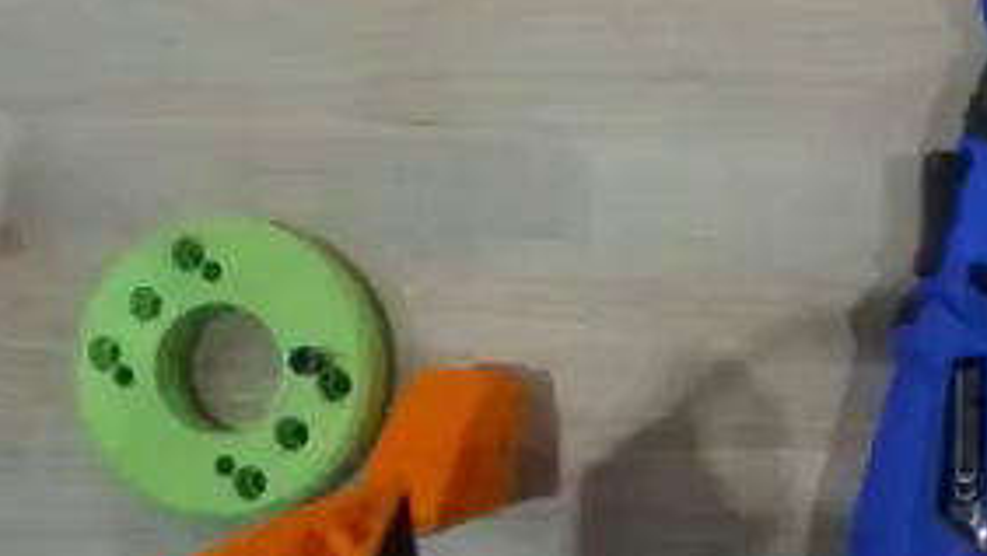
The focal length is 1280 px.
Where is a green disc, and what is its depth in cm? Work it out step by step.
Pixel: (208, 267)
Edges: (80, 378), (387, 353)
Size in pixels = √((387 − 80)² + (378 − 353)²) = 308 px
Real size ≈ 9.0 cm
Depth = focal length × real size / size in pixels = 1280 × 9.0 / 308 = 37.4 cm
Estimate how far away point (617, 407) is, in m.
0.381
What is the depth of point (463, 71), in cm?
38.3
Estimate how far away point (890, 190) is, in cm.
37.4
